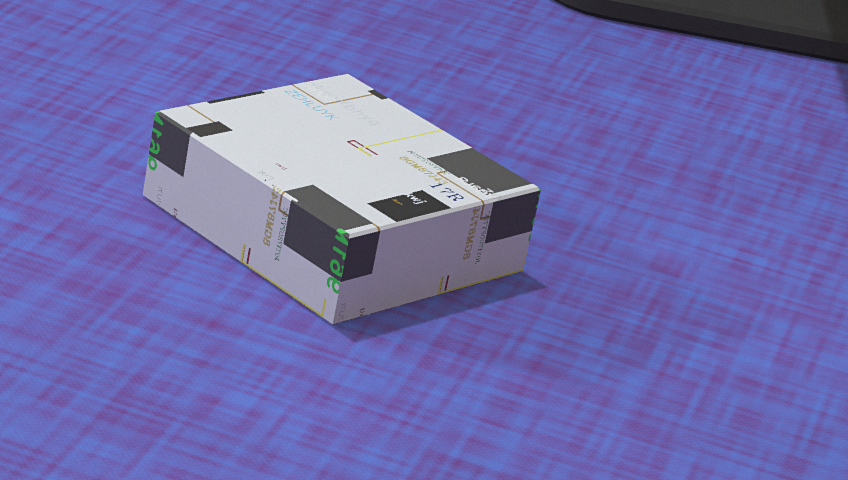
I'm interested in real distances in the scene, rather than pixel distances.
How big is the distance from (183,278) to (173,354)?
4.3cm

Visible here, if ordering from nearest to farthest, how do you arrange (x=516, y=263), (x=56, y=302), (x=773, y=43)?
(x=56, y=302), (x=516, y=263), (x=773, y=43)

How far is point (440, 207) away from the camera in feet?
2.405

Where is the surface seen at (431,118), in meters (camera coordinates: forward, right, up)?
(0.856, 0.002, 0.038)

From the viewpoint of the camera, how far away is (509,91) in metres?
0.888

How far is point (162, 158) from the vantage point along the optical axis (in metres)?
0.758

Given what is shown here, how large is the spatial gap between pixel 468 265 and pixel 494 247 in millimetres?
10

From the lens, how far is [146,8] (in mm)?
895

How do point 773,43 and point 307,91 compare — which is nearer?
point 307,91

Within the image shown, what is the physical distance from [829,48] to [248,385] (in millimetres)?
354

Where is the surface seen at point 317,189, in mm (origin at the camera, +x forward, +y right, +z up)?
(729, -29, 14)

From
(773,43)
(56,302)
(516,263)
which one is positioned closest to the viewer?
(56,302)

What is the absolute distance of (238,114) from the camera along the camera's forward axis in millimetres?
764

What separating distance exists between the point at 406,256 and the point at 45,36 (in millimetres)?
187

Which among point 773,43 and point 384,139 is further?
point 773,43

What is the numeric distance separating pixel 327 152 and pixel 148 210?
54mm

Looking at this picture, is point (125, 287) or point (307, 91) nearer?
point (125, 287)

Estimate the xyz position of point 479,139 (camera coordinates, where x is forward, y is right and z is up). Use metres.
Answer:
(0.848, 0.017, 0.031)

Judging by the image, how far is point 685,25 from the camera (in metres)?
0.962

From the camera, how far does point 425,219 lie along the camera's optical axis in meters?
0.727

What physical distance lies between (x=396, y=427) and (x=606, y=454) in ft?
0.177

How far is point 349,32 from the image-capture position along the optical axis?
2.981 feet

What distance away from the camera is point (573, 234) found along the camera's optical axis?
798 mm
